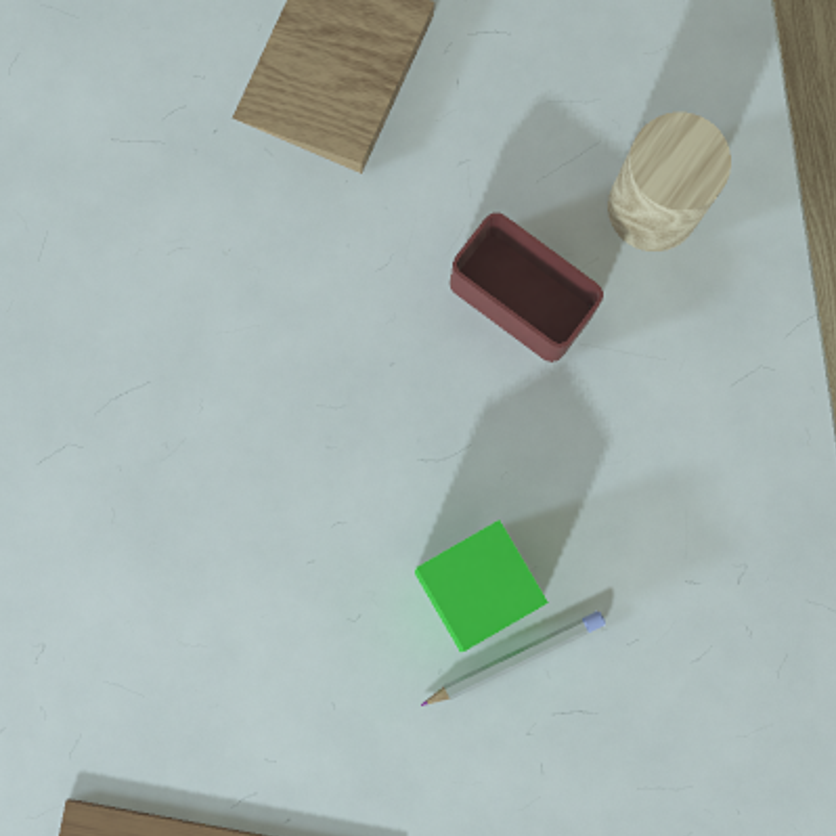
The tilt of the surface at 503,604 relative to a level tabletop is 0°.
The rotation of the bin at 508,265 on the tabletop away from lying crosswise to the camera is 37°.
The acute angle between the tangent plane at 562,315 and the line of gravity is 90°.
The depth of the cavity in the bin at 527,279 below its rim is 3.3cm.
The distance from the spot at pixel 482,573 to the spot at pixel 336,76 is 26.4cm.
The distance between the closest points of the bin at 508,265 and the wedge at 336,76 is 6.8cm.
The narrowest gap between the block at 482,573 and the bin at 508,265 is 8.8cm.
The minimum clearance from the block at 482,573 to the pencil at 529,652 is 1.1cm.
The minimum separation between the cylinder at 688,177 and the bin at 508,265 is 3.6cm.
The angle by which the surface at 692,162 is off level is 0°.
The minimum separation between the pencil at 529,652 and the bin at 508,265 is 12.6cm.
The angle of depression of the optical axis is 81°.
